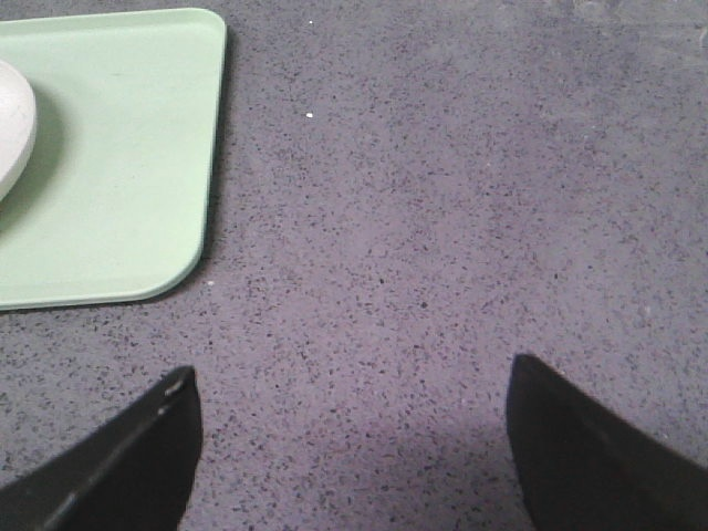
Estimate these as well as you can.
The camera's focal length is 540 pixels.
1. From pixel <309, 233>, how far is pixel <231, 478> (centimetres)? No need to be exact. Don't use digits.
Fourteen centimetres.
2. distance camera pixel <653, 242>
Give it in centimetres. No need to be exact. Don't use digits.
Thirty-one centimetres.
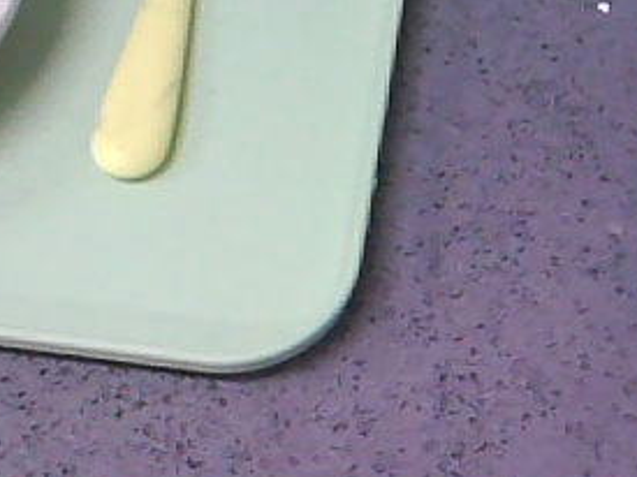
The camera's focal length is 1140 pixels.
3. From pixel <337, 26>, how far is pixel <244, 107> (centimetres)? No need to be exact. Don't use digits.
Four centimetres.
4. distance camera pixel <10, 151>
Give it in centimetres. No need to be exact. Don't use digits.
Thirty-three centimetres.
